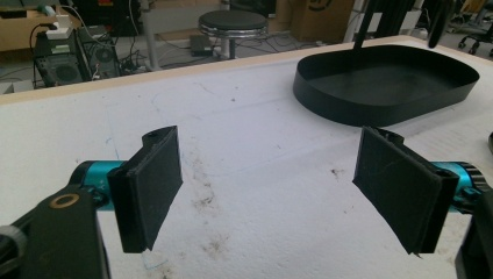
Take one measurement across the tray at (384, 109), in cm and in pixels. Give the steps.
Actual span: about 25.9 cm
Opposite edges: (293, 86), (473, 86)
Apparent span = 473 - 293 = 180 px
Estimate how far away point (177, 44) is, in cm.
238.7
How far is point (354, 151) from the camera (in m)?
0.27
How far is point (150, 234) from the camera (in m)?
0.08
